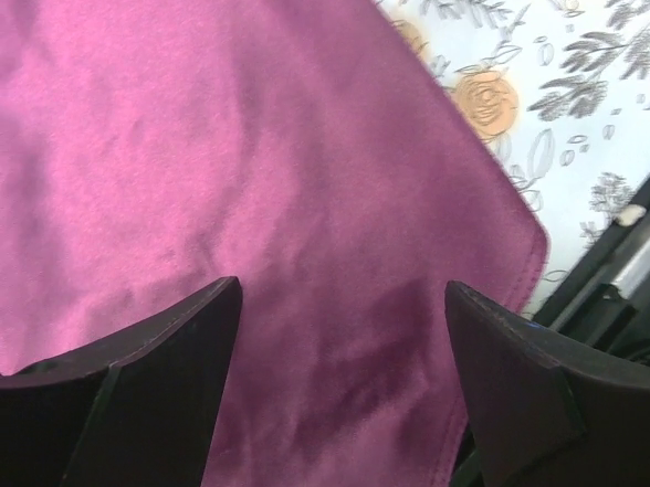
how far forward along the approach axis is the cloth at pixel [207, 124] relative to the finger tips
0.049 metres
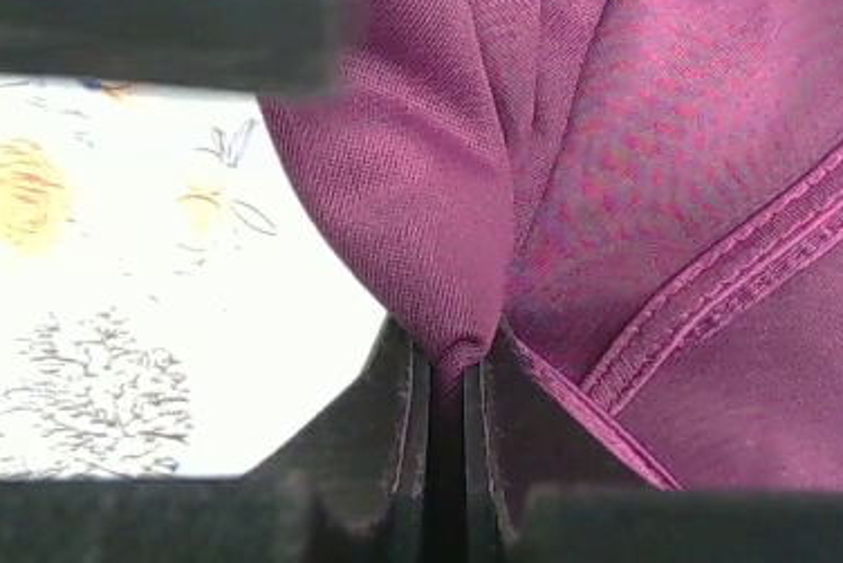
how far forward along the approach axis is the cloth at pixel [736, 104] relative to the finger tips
0.024 metres
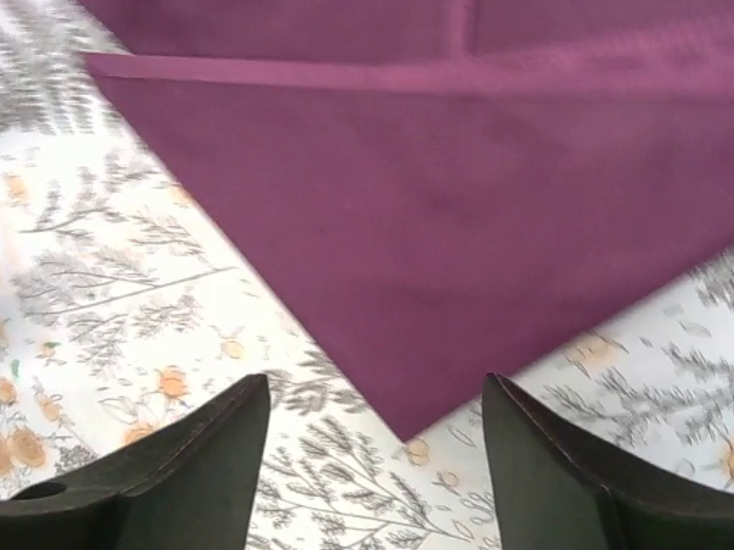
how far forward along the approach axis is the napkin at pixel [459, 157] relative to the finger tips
0.092 metres
